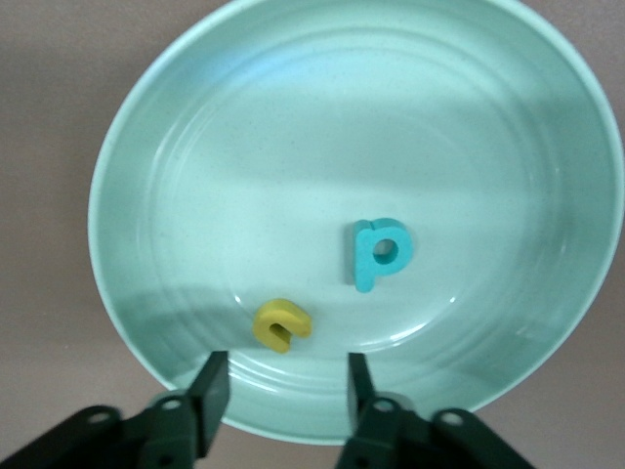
The range from the camera to the green plate near (146, 146) is 12.7 centimeters.
Compared with the fingertips, the green plate near (146, 146) sits off to the side by 4.6 centimeters to the left.
